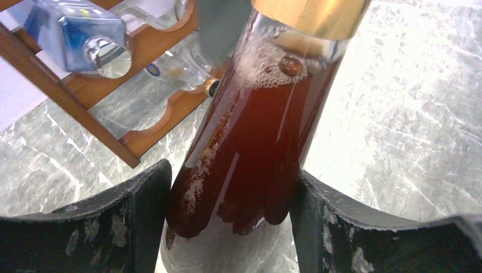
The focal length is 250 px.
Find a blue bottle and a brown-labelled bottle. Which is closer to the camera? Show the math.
Blue bottle: at (75, 29), depth ≈ 22.5 cm
Brown-labelled bottle: at (235, 185), depth ≈ 10.5 cm
Compare the depths: 10.5 < 22.5
Closer: brown-labelled bottle
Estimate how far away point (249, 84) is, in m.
0.096
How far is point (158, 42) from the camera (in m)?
0.300
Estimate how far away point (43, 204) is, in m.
0.356
